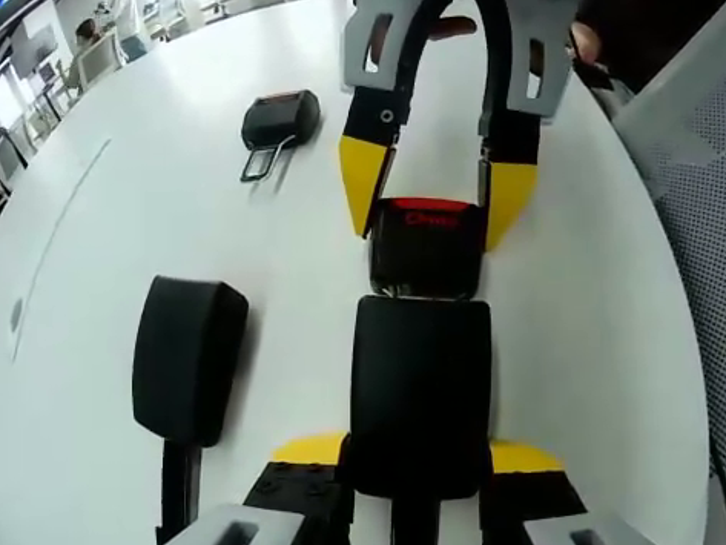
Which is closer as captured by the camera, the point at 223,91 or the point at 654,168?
the point at 654,168

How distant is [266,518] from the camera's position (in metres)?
0.055

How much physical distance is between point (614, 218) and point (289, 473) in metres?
0.215

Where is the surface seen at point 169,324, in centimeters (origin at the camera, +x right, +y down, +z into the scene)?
(-8.8, 2.2, 12.6)

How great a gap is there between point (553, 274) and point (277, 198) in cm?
16.2

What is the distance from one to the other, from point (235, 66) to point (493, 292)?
365mm

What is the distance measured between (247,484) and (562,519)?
0.126 meters

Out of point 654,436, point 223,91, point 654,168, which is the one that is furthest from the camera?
point 223,91

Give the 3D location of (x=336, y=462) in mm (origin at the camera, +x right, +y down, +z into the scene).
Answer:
(-9, 55, 83)

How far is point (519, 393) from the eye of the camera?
0.404ft

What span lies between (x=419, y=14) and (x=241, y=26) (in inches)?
18.61

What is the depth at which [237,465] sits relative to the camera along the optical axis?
0.122m

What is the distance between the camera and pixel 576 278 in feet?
0.471

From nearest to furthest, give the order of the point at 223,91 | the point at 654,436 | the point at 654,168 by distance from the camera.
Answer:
1. the point at 654,436
2. the point at 654,168
3. the point at 223,91

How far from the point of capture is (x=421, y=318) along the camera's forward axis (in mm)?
108

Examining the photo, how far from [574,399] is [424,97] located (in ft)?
0.754

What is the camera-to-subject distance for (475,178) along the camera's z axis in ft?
0.593

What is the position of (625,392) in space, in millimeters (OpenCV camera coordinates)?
(126, 59, 112)

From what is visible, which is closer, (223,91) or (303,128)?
(303,128)

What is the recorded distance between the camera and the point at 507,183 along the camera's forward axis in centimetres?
12.9

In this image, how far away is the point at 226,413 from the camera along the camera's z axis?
0.134m

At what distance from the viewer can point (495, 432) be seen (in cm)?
11.7

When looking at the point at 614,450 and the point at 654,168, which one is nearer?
the point at 614,450
